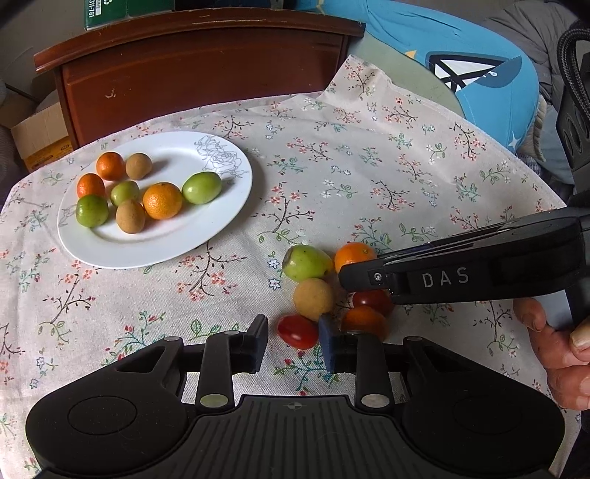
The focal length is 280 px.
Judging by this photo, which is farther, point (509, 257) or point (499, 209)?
point (499, 209)

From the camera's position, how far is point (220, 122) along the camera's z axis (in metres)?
0.330

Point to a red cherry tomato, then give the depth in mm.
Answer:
[297, 331], 166 mm

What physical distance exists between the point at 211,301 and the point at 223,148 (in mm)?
184

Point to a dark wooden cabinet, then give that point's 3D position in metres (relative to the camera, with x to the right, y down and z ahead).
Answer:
[198, 73], at (-0.136, -0.254, 0.307)

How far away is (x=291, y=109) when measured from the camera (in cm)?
40.2

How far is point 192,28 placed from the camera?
0.778ft

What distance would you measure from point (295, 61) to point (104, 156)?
12.65 inches

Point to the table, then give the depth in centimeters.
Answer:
(368, 177), 30.6 centimeters

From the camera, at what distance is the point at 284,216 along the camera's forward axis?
25.0 centimetres

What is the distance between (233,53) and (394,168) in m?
0.279

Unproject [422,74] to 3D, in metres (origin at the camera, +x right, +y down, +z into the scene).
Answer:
(0.183, -0.262, 0.306)

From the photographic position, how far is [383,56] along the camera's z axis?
0.347 m

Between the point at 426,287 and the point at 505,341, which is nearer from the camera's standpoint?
the point at 426,287

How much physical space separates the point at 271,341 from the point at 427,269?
0.112 metres

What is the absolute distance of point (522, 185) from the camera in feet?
0.852

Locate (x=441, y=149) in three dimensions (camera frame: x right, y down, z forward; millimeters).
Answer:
(209, -152, 338)

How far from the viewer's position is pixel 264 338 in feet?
0.428

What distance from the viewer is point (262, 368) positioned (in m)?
0.159

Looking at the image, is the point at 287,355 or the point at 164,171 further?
the point at 164,171
